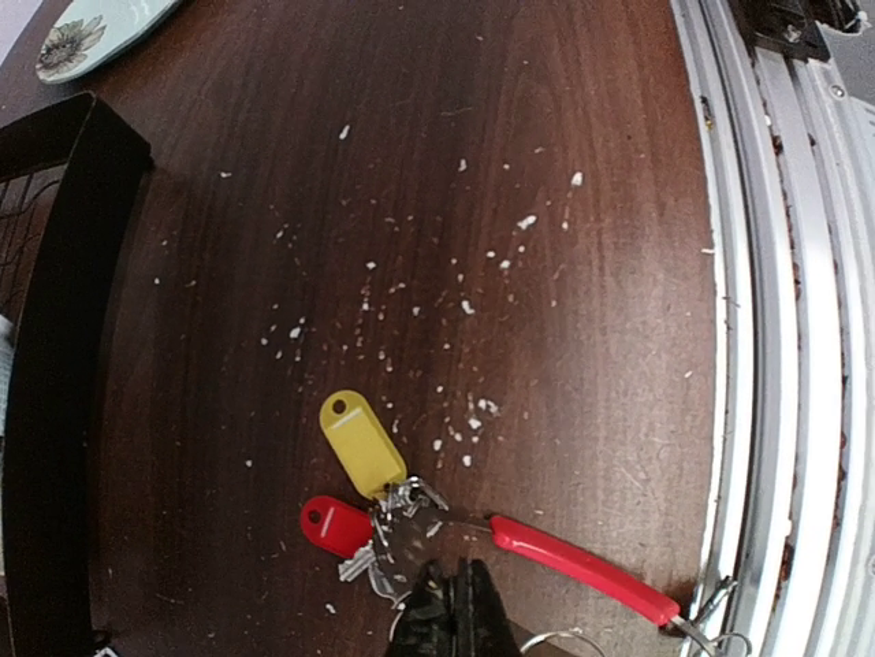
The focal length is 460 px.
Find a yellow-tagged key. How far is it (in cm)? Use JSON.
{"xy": [364, 440], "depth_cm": 17.6}
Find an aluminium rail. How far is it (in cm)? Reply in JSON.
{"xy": [786, 341], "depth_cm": 17.4}
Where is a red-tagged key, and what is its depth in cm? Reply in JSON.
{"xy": [337, 524], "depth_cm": 16.9}
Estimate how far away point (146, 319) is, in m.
0.202
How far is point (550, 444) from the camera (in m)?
0.176
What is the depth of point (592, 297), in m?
0.185
